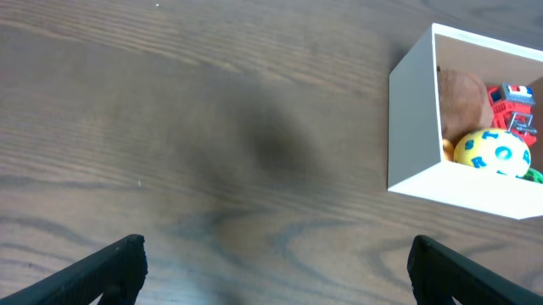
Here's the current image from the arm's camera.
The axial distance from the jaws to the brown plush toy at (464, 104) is 9.2 inches.
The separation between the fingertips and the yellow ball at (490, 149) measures 11.2 inches.
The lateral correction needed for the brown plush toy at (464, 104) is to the right.
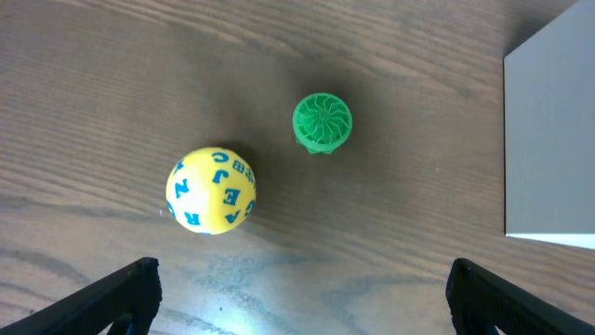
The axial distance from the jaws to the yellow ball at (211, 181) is 4.3 inches.
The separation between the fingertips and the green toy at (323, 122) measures 7.0 inches.
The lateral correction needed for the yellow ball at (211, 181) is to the left.
